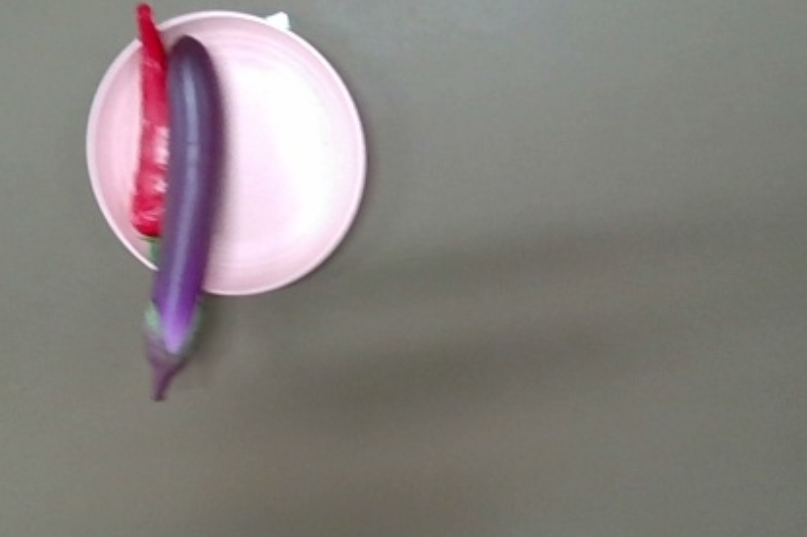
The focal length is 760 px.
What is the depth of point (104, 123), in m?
0.535
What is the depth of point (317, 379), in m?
0.588
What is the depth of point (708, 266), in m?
0.546
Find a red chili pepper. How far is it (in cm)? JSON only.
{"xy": [155, 106], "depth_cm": 52.0}
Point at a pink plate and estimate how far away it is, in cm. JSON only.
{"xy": [294, 174], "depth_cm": 54.7}
